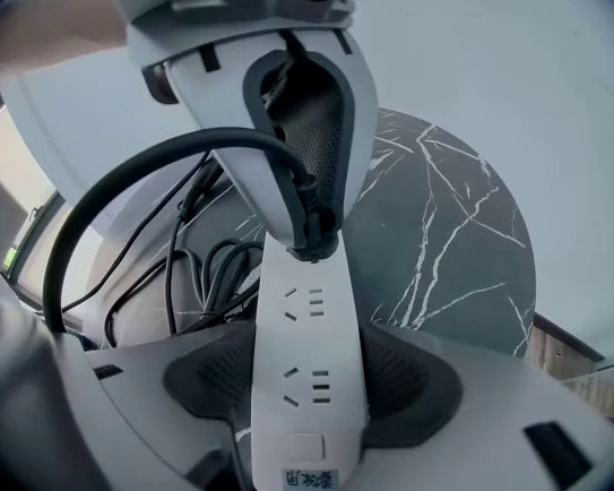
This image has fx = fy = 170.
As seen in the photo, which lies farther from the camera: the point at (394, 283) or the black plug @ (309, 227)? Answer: the point at (394, 283)
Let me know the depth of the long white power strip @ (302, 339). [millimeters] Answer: 82 millimeters
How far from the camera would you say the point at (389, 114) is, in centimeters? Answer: 31.9 centimeters
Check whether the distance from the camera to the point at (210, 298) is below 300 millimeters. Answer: yes
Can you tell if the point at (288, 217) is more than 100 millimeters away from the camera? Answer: no
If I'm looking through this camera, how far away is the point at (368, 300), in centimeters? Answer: 11.1 centimeters
